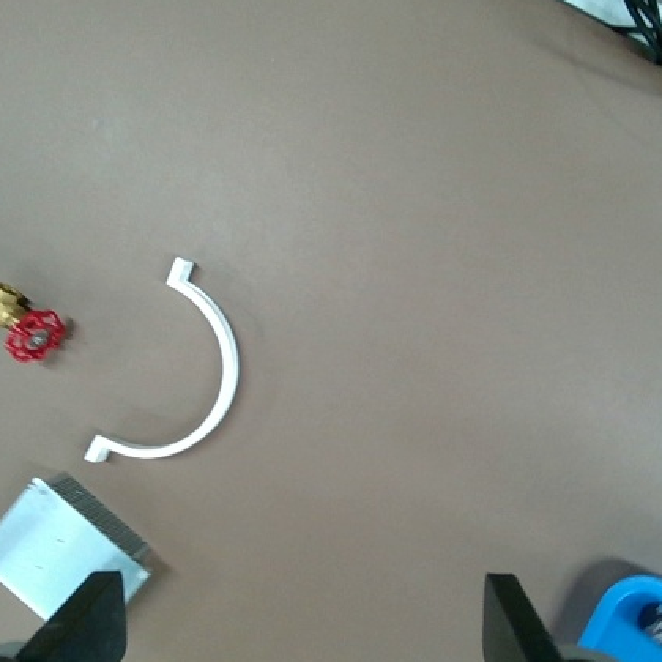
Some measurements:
Q1. Scanning the photo bottom row first and moving up, which gets encountered later, the curved white strip or the red valve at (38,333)?
A1. the red valve

Q2. If the picture were mirrored top-to-bottom, would the curved white strip then sit nearer the bottom edge than the red valve?
A2. no

